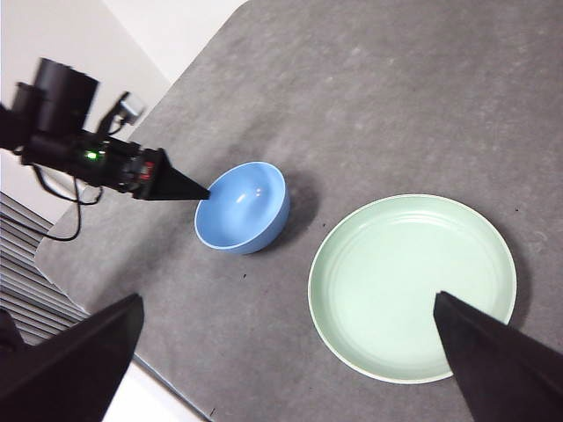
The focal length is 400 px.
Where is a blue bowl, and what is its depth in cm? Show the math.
Position in the image: (243, 215)
Edges: (218, 248), (273, 166)
Span in the image = √((273 - 218)² + (248 - 166)²) = 99 px
True span ≈ 12.8 cm
Distance from the camera = focal length × true span / span in the image = 400 × 12.8 / 99 = 51.7 cm
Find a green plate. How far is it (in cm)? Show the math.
Position in the image: (405, 248)
Edges: (335, 354), (482, 217)
Span in the image = √((482 - 335)² + (354 - 217)²) = 201 px
True span ≈ 19.6 cm
Distance from the camera = focal length × true span / span in the image = 400 × 19.6 / 201 = 39.0 cm
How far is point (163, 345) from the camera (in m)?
0.500
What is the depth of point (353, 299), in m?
0.420
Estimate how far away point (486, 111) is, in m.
0.487
